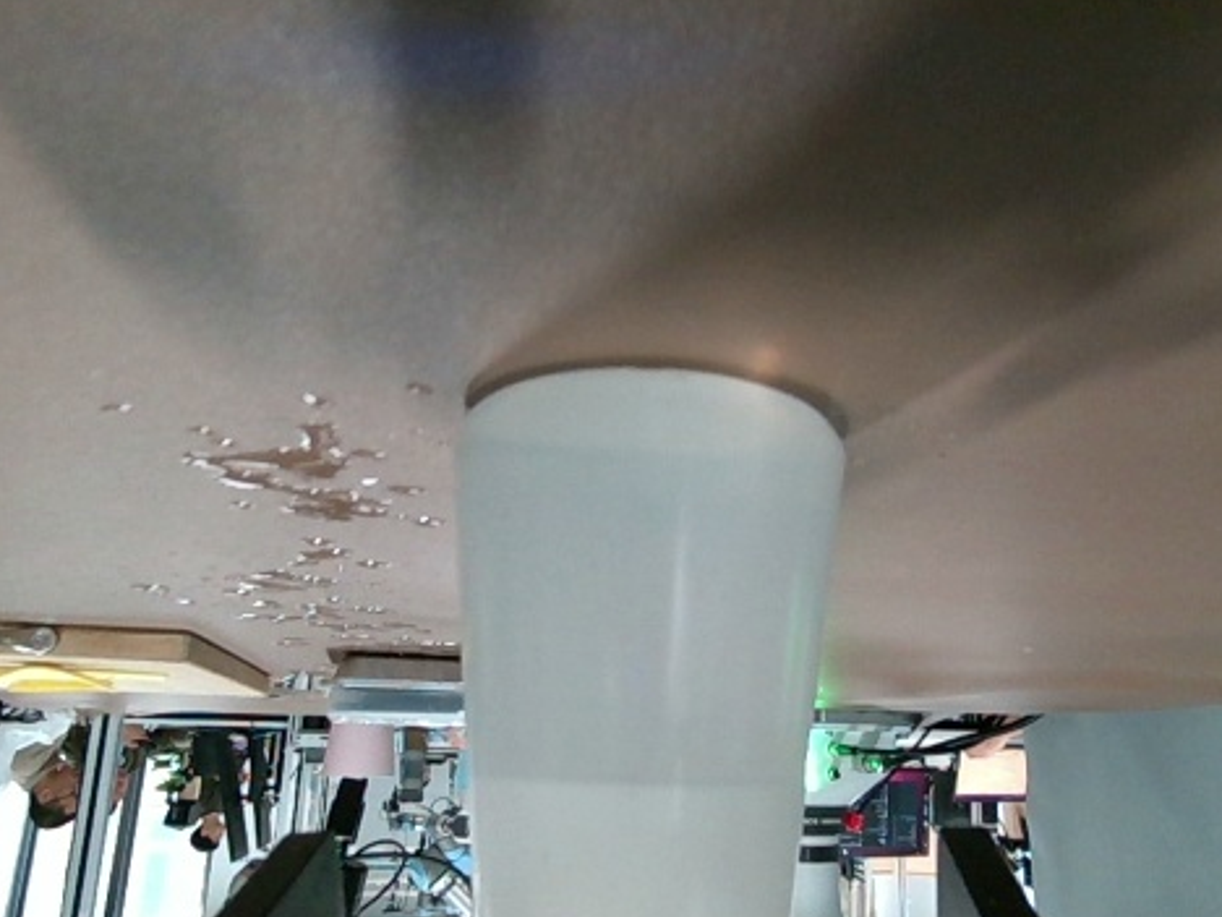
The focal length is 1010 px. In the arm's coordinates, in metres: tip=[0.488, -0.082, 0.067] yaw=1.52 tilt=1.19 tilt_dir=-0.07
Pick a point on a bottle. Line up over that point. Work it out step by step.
Bottle: pixel (651, 704)
Where the gripper would land: (661, 414)
Gap right in the image ≈ 0.001 m
Gap up in the image ≈ 0.018 m, ignoring height (the point only appears below the landing spot because of the viewpoint)
Image right, in the arm's axes = (cos(yaw), sin(yaw)) = (cos(1.52), sin(1.52)) = (0.051, 0.999)
Image up, in the arm's axes = (-sin(yaw), cos(yaw)) = (-0.999, 0.051)
Move = gap right * image right + gap up * image up = 0.001 * (0.051, 0.999) + 0.018 * (-0.999, 0.051) = (-0.018, 0.002) m
Goal = tip + move = (0.488, -0.082) + (-0.018, 0.002) = (0.470, -0.080) m
Length of the move = sqrt((-0.018)^2 + 0.002^2) = 0.018 m
Lined up before moving (within 0.02 m)? 0.018 < 0.02, so yes
